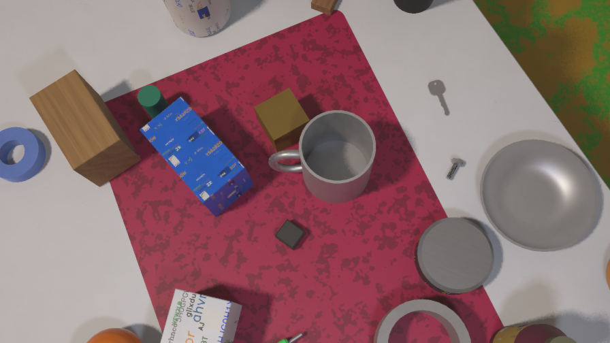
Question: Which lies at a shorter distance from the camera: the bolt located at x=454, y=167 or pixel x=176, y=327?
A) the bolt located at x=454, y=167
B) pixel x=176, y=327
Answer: B) pixel x=176, y=327

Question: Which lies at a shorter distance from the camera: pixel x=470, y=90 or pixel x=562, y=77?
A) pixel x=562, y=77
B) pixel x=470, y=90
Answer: B) pixel x=470, y=90

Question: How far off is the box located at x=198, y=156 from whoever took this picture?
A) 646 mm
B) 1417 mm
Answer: A) 646 mm

